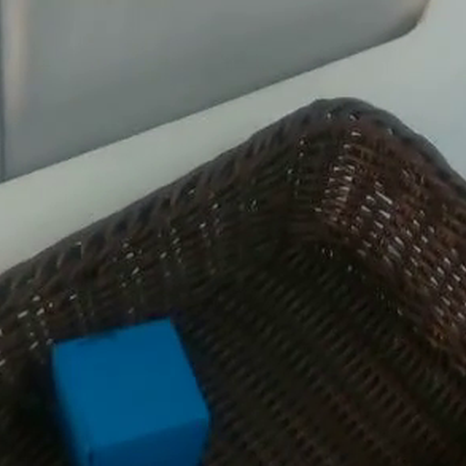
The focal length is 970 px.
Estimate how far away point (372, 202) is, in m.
0.463
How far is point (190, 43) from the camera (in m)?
0.529
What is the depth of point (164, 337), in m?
0.388
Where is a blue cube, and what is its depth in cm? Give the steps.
Pixel: (129, 395)
Endpoints: (63, 428), (197, 388)
Size in the image = √((197 - 63)² + (428 - 388)²) = 140 px
Physical size ≈ 5.4 cm
Depth = focal length × physical size / size in the image = 970 × 5.4 / 140 = 37.4 cm
